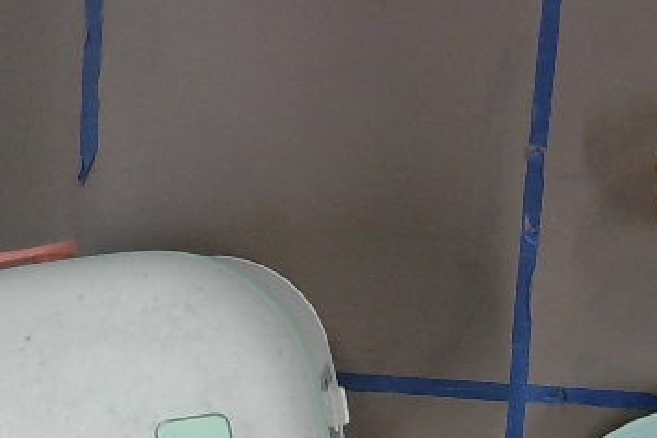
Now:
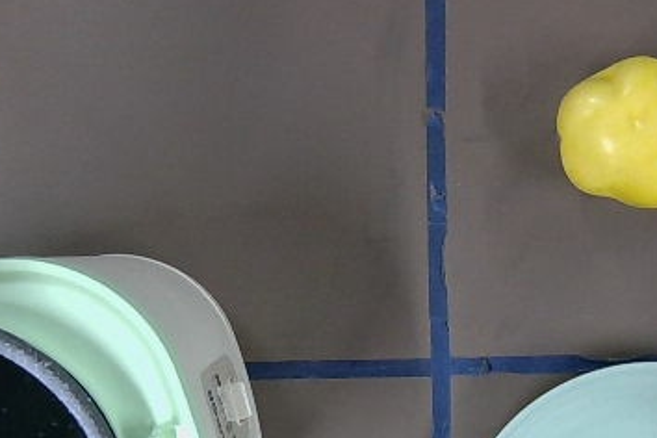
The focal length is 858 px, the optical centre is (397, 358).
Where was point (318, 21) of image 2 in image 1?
[434, 53]
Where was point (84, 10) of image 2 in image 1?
[212, 22]
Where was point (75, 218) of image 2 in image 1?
[180, 218]
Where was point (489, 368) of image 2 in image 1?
[564, 398]
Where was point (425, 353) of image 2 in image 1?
[505, 378]
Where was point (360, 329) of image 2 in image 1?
[445, 350]
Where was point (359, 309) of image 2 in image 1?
[445, 330]
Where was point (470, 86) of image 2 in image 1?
[573, 128]
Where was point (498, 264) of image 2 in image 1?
[583, 299]
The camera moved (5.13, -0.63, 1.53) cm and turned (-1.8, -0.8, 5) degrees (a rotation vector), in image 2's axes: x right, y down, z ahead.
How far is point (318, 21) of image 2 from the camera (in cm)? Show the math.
In image 1: (434, 53)
Lens distortion: small
Corrected for the turn = (434, 53) rotated by (1.8, 0.8, -5) degrees = (418, 20)
Shift in x = 418 - 318 = 100 px
Pixels from centre = 418 - 397 = 21 px
Depth = (focal length × move right - pixels from centre × move ahead) / shift = (858 × 5.13 - 21 × 1.53) / 100 = (4401.54 - 32.13) / 100 = 4369.41 / 100 = 43.7 cm
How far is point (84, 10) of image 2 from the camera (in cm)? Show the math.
In image 1: (212, 22)
Lens distortion: small
Corrected for the turn = (212, 22) rotated by (1.8, 0.8, -5) degrees = (192, 9)
Shift in x = 192 - 84 = 108 px
Pixels from centre = 192 - 397 = -205 px
Depth = (focal length × move right - pixels from centre × move ahead) / shift = (858 × 5.13 - (-205) × 1.53) / 108 = (4401.54 - (-313.65)) / 108 = 4715.19 / 108 = 43.7 cm
